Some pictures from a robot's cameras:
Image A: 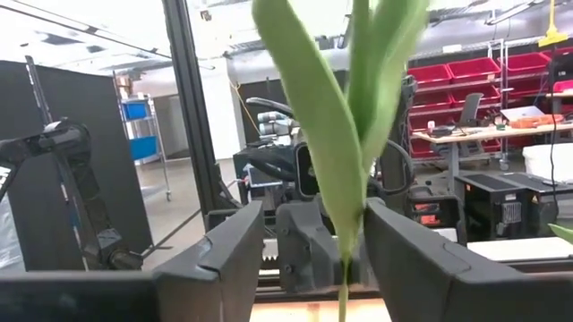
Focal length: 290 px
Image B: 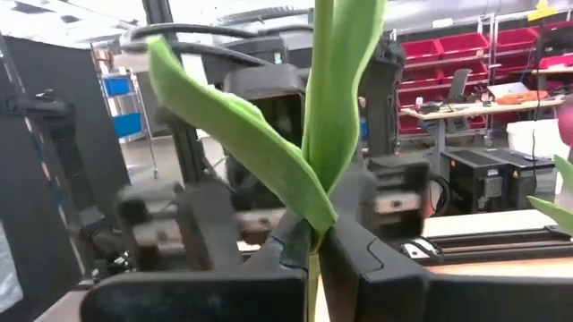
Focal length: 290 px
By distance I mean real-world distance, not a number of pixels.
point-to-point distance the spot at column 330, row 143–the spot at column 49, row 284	2.54 m
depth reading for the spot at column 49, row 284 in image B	1.90 m
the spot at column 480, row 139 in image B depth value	3.28 m
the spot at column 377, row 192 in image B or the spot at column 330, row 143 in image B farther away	The spot at column 377, row 192 in image B
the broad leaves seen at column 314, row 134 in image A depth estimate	0.08 m
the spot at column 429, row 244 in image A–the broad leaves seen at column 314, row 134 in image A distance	0.04 m
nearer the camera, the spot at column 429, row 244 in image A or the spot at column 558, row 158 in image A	The spot at column 429, row 244 in image A
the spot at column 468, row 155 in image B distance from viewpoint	2.12 m
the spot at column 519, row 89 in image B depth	2.78 m
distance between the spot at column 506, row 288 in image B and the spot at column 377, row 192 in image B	0.14 m
